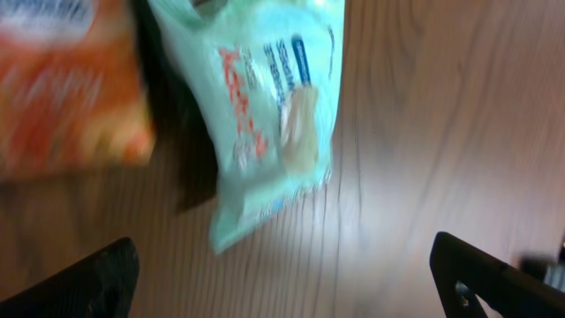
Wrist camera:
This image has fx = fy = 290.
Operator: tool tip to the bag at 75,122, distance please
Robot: 98 millimetres
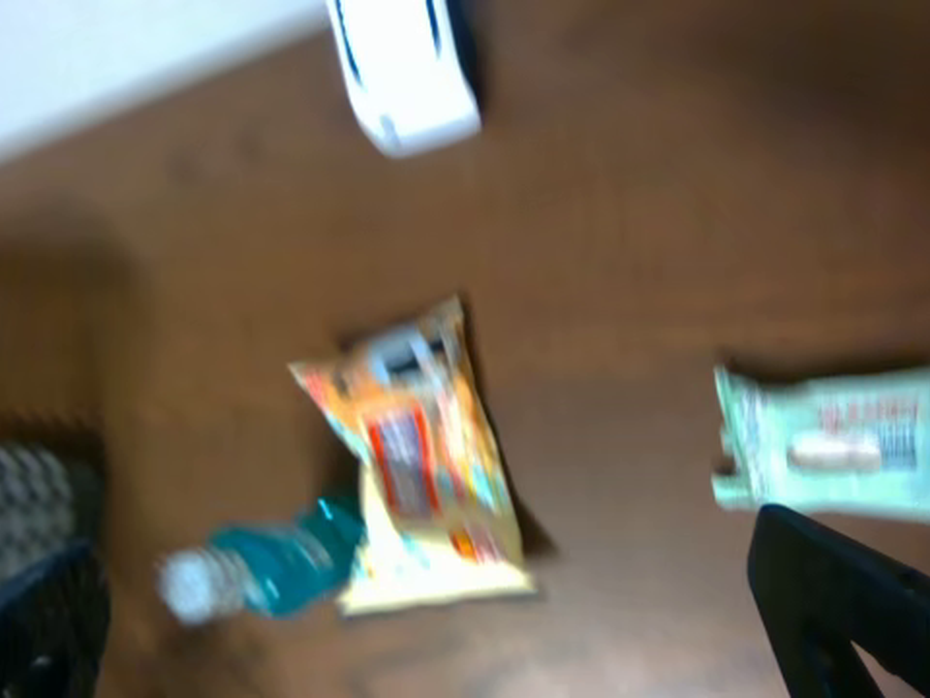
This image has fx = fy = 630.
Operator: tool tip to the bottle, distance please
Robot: 308 millimetres
